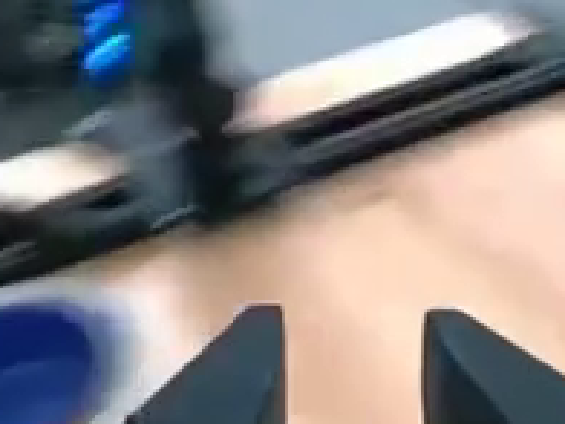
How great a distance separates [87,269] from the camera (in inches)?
28.90

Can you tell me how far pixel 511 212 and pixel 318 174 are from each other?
0.167 meters

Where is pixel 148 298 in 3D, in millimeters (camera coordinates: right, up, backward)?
(-101, -64, -698)

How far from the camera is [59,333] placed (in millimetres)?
597

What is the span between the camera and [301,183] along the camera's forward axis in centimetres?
78.4

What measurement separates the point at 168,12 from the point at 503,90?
347mm

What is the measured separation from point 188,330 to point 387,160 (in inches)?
10.09

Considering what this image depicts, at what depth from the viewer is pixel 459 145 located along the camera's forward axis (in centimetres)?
82.6

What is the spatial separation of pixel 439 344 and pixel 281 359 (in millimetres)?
17

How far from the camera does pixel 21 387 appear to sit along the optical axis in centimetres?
59.1

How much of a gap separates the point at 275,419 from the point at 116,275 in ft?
2.139

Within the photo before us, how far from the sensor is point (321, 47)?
9.760 ft

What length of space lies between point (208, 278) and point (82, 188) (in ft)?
0.526

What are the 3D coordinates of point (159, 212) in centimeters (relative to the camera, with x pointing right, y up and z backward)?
(-10.0, 0.0, -75.9)

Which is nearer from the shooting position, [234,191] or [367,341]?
[367,341]

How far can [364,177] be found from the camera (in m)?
0.803

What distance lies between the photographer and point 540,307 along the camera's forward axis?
0.652m

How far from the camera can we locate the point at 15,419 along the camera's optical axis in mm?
575

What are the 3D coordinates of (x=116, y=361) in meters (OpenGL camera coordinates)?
(-0.102, -0.091, -0.570)
